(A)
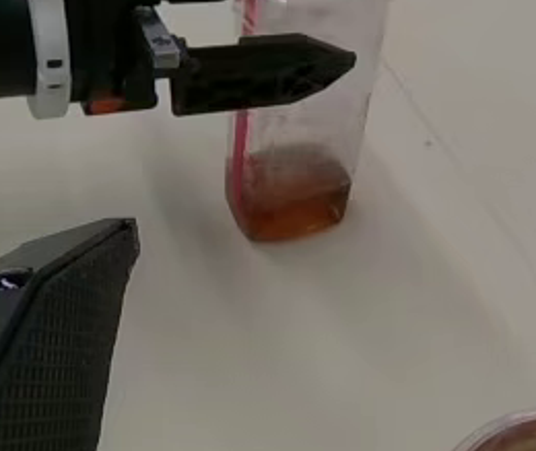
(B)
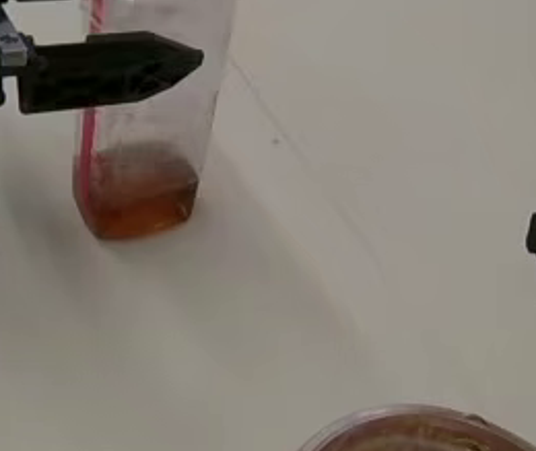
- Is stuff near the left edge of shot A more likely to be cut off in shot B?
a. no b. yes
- b.
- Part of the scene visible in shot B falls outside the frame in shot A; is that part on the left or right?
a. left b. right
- b.
